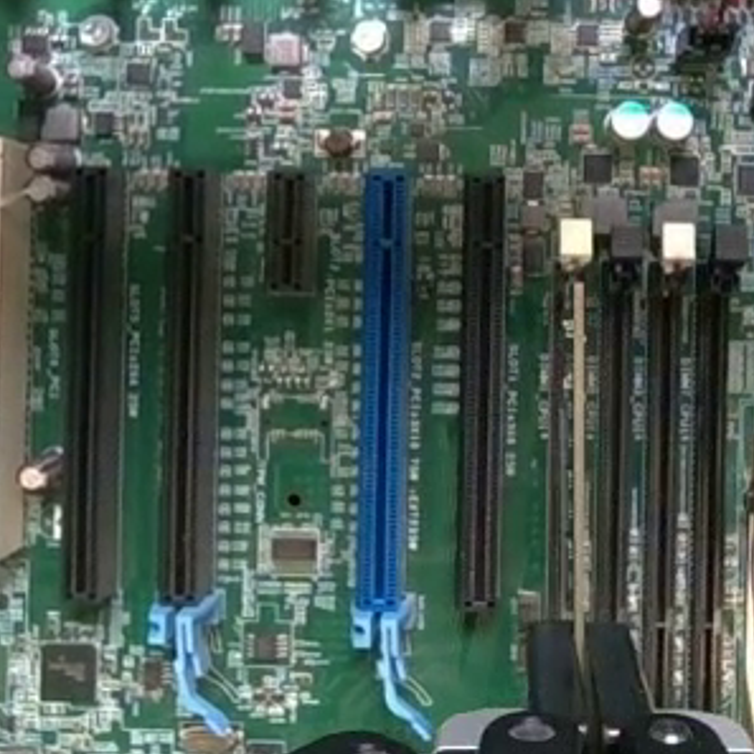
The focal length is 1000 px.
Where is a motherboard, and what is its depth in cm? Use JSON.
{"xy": [285, 303], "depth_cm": 21.7}
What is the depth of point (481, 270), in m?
0.211
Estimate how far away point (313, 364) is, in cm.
21.6
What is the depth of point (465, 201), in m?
0.209
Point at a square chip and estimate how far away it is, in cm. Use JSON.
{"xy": [64, 661], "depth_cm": 21.3}
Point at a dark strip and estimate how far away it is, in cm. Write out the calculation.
Position in the image: (92, 458)
Endpoints: (91, 603), (98, 169)
Apparent span = √((98 − 91)² + (603 − 169)²) = 434 px
Physical span ≈ 8.9 cm
Distance = focal length × physical span ÷ apparent span = 1000 × 8.9 ÷ 434 = 20.5 cm
